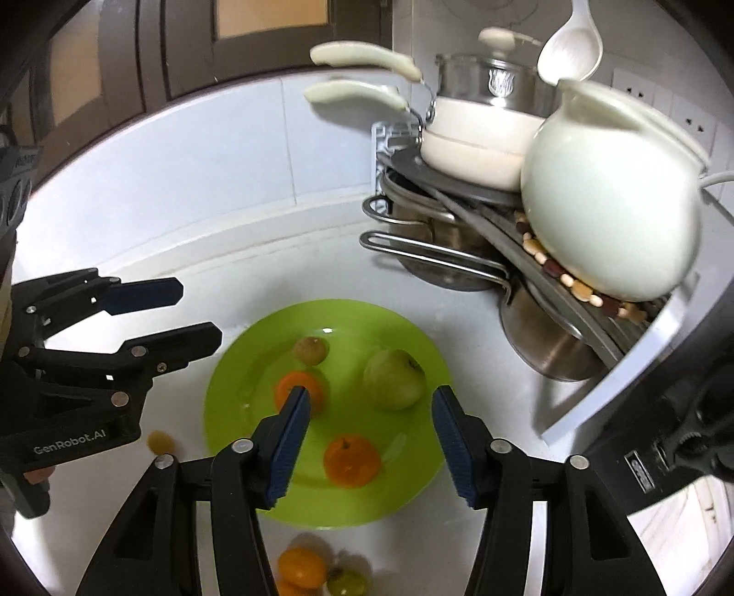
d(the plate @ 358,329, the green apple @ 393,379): 9.0cm
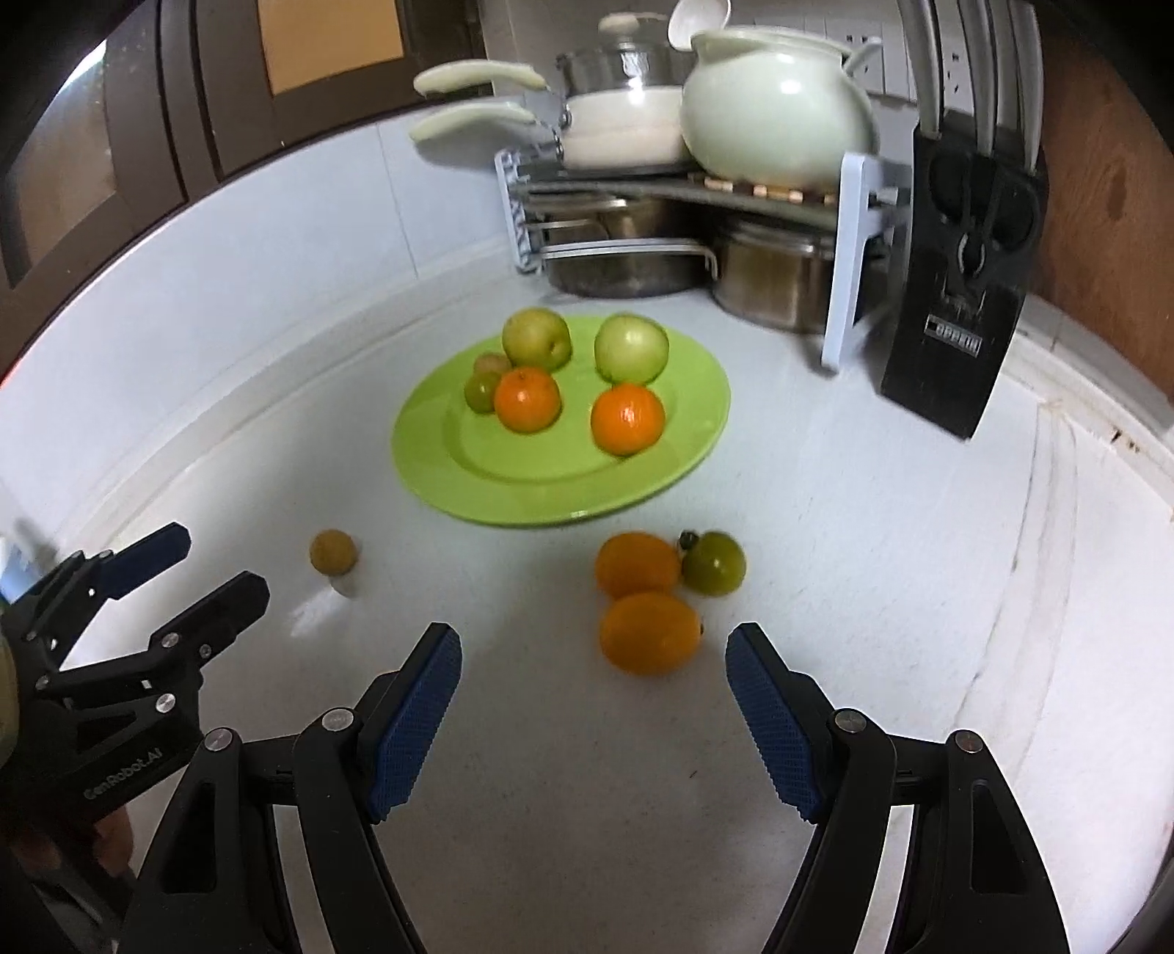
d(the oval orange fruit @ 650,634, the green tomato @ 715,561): 4.4cm
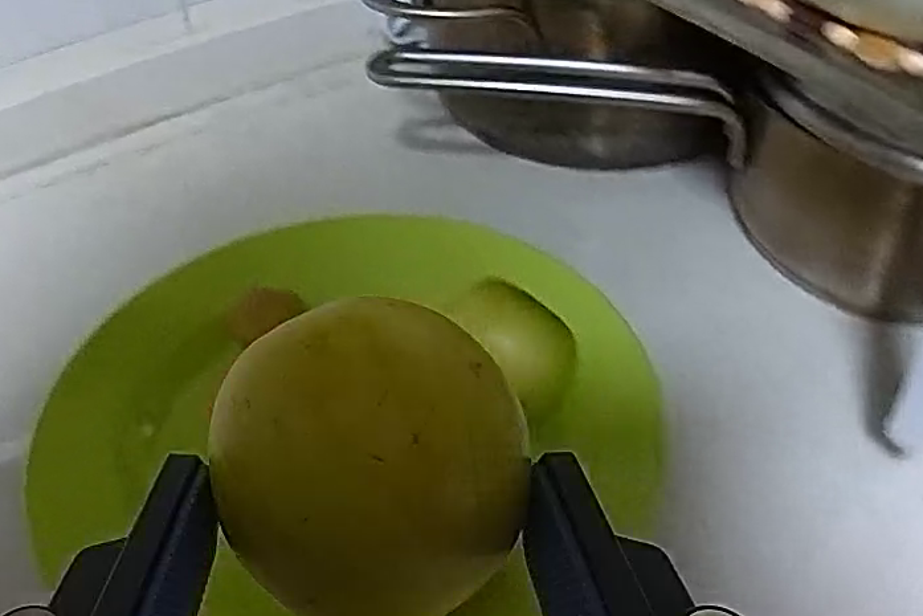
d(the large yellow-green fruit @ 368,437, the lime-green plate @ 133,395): 21.6cm
